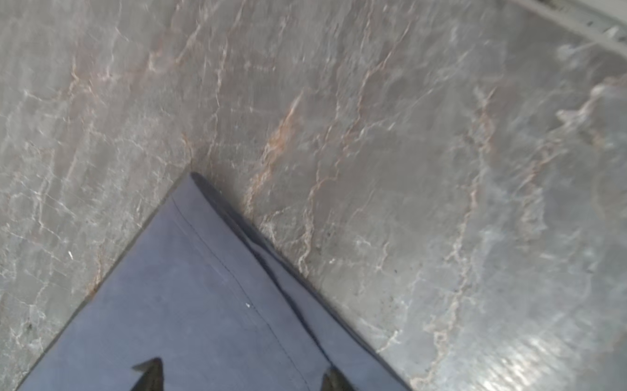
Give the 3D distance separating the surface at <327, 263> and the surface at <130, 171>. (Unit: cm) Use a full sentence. The direct distance between the surface at <327, 263> and the surface at <130, 171> works out to 13.8 cm.
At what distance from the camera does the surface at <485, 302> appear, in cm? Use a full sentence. From where the picture was taken, the surface at <485, 302> is about 15.7 cm away.
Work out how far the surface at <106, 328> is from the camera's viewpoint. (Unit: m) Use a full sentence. From the lens, the surface at <106, 328> is about 0.184 m away.
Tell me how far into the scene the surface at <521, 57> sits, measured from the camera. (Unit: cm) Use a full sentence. Looking through the camera, the surface at <521, 57> is about 16.0 cm away.
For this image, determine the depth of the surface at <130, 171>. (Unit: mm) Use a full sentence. In this image, the depth of the surface at <130, 171> is roughly 187 mm.
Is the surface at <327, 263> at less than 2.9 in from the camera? No.
